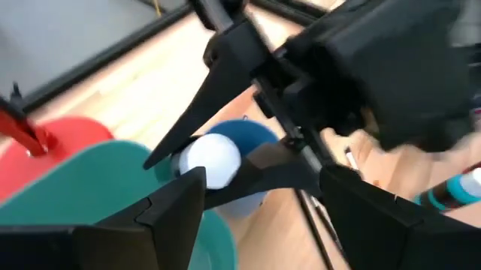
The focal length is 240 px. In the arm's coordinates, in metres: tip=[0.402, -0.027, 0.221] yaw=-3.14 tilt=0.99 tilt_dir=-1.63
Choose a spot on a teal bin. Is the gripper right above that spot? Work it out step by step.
Teal bin: pixel (99, 182)
Going straight down, the gripper lands at: (233, 265)
Offset right in the image: about -0.150 m
Offset up in the image: about 0.065 m
Image right, in the arm's axes = (cos(yaw), sin(yaw)) = (cos(-3.14), sin(-3.14)) = (-1.000, -0.002)
Image up, in the arm's axes = (-sin(yaw), cos(yaw)) = (0.002, -1.000)
Move = offset right * image right + offset up * image up = -0.150 * (-1.000, -0.002) + 0.065 * (0.002, -1.000) = (0.150, -0.065) m
Goal = tip + move = (0.402, -0.027) + (0.150, -0.065) = (0.552, -0.092) m
Distance to move = sqrt(0.150^2 + (-0.065)^2) = 0.163 m
Lined up (within 0.02 m)? 0.163 >= 0.02, so no
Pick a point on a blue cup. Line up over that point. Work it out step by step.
Blue cup: pixel (249, 134)
Going straight down, the gripper lands at: (233, 265)
Offset right in the image: about 0.007 m
Offset up in the image: about 0.110 m
Image right, in the arm's axes = (cos(yaw), sin(yaw)) = (cos(-3.14), sin(-3.14)) = (-1.000, -0.002)
Image up, in the arm's axes = (-sin(yaw), cos(yaw)) = (0.002, -1.000)
Move = offset right * image right + offset up * image up = 0.007 * (-1.000, -0.002) + 0.110 * (0.002, -1.000) = (-0.007, -0.110) m
Goal = tip + move = (0.402, -0.027) + (-0.007, -0.110) = (0.395, -0.137) m
Distance to move = sqrt((-0.007)^2 + (-0.110)^2) = 0.110 m
Lined up to begin with (within 0.02 m)? 0.110 >= 0.02, so no
